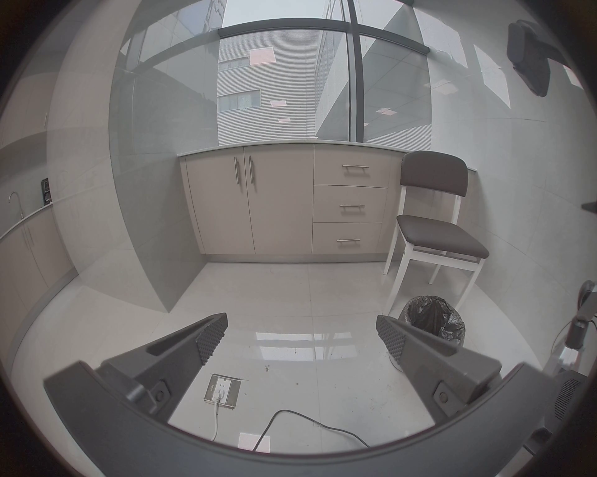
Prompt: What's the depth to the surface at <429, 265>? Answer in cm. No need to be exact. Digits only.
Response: 106

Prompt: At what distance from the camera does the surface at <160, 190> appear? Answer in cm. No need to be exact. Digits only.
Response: 65

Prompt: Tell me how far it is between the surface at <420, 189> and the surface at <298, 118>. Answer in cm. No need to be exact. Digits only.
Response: 109

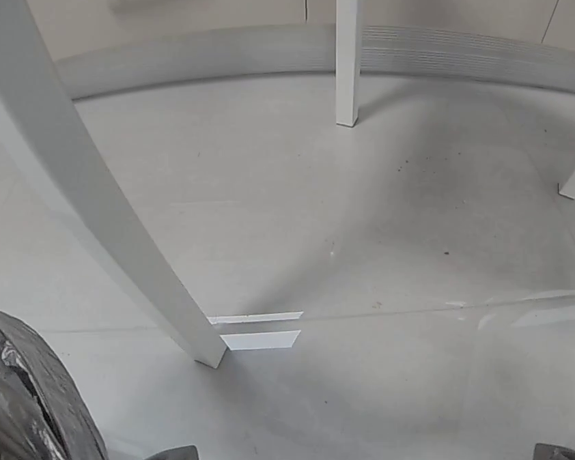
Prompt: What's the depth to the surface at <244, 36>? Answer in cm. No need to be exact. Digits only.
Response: 56

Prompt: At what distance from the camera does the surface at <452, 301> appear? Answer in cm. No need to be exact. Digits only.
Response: 32

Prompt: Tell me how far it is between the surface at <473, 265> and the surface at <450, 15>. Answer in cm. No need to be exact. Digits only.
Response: 37

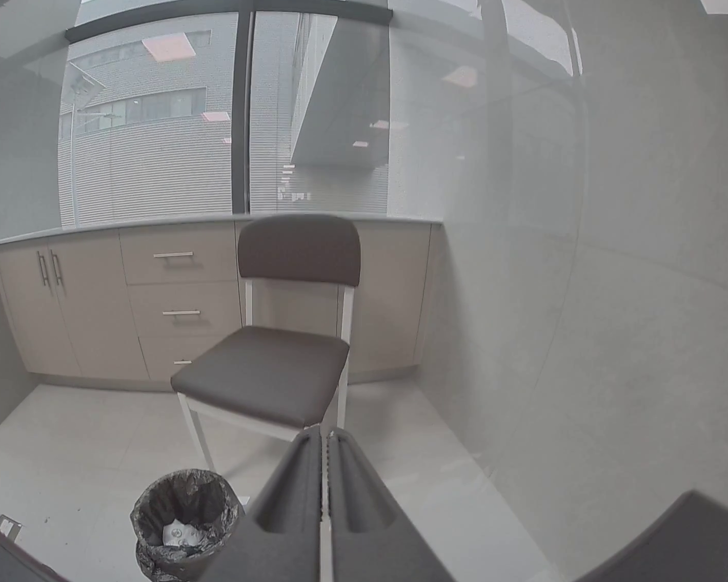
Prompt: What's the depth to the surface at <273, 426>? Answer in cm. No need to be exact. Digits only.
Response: 49

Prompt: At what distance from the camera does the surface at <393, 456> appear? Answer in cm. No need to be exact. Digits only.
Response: 88

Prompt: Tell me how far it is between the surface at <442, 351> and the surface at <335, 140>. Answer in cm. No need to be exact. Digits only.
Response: 121

